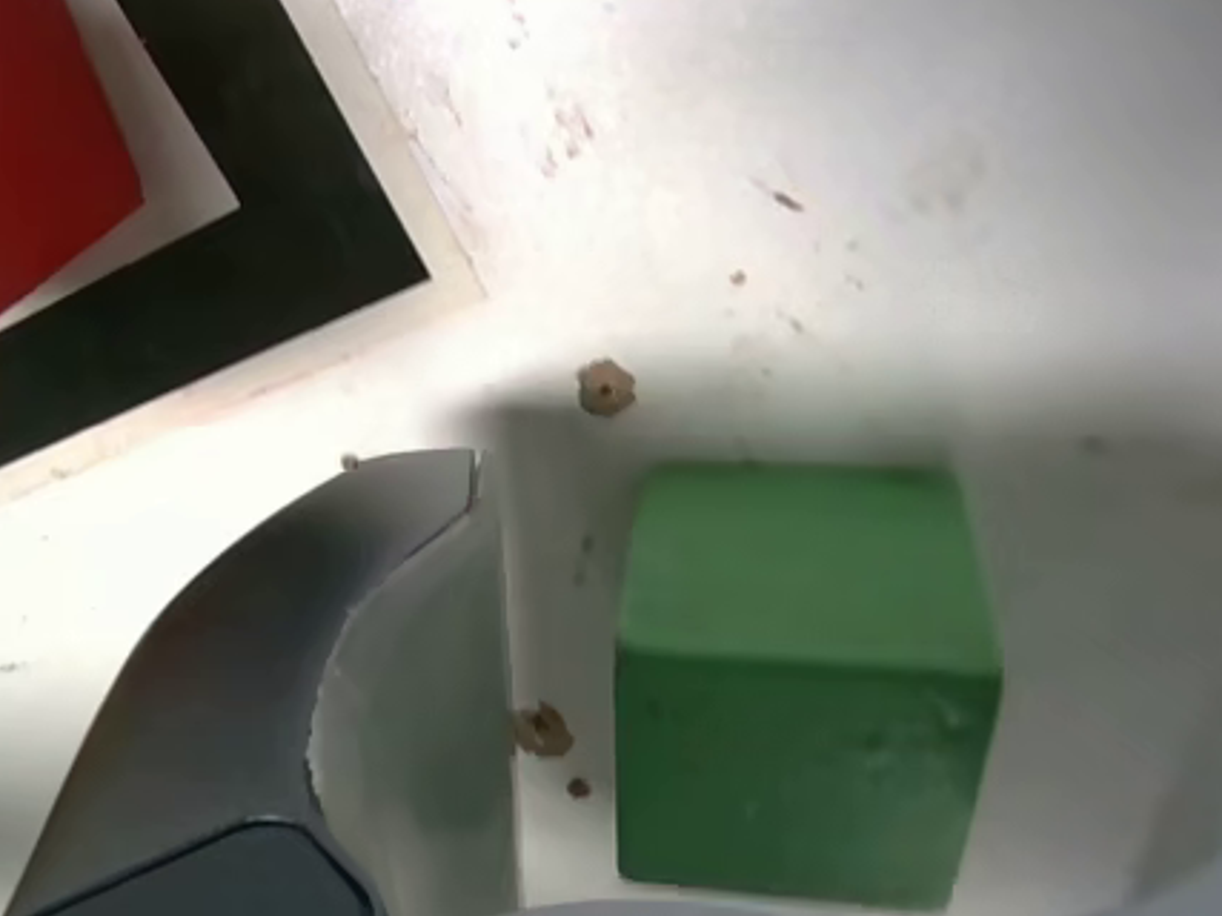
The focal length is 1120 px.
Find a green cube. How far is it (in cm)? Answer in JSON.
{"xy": [811, 679], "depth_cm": 11.4}
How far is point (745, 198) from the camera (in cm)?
12.8
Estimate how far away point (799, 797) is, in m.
0.120
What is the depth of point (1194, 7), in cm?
10.8
